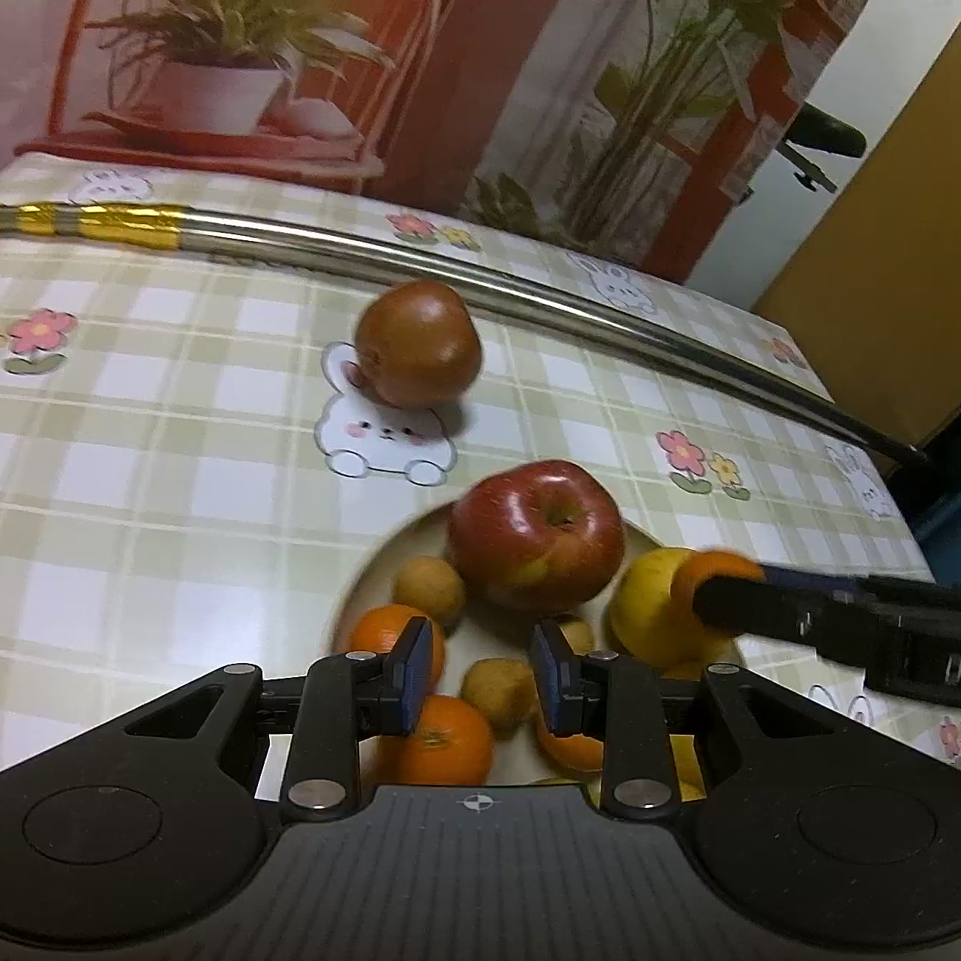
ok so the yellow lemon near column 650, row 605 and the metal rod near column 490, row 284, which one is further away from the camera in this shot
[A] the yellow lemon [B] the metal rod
B
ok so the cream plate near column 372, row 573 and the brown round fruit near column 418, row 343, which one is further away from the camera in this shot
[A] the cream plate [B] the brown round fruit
B
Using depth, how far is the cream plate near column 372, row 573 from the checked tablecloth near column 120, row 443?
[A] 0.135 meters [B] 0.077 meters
A
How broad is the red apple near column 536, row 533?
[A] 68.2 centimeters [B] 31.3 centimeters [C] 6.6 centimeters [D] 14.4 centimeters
C
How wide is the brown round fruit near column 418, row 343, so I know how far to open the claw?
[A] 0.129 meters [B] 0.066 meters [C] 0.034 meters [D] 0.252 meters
B
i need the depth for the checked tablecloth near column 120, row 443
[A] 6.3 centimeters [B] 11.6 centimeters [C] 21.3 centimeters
C
